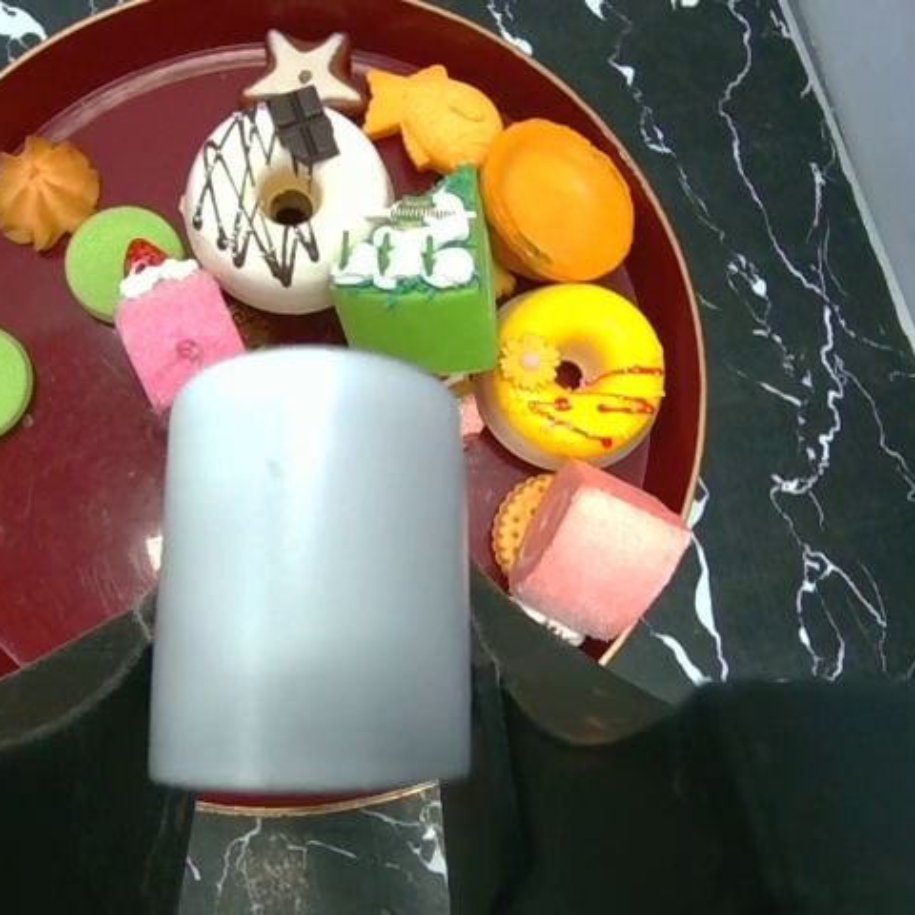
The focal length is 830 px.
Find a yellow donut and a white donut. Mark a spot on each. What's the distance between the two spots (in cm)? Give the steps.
Yellow donut: pixel (570, 323), depth ≈ 29.1 cm
White donut: pixel (267, 258), depth ≈ 25.2 cm
Offset in the image plane ≈ 10.2 cm
Depth offset = 29.1 - 25.2 = 3.9 cm
Distance = sqrt(offset in the image plane^2 + depth offset^2) = sqrt(10.2^2 + 3.9^2) = 10.9 cm
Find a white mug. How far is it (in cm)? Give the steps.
Position in the image: (313, 687)
Edges: (309, 347), (309, 792)
Span in pixels = 792 - 347 = 445 px
True span ≈ 5.0 cm
Depth = focal length * true span / span in pixels = 830 * 5.0 / 445 = 9.3 cm
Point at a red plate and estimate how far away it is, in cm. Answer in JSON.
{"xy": [10, 523], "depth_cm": 29.8}
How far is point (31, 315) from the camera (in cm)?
31.1
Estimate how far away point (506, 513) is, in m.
0.300
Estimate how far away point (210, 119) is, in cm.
32.6
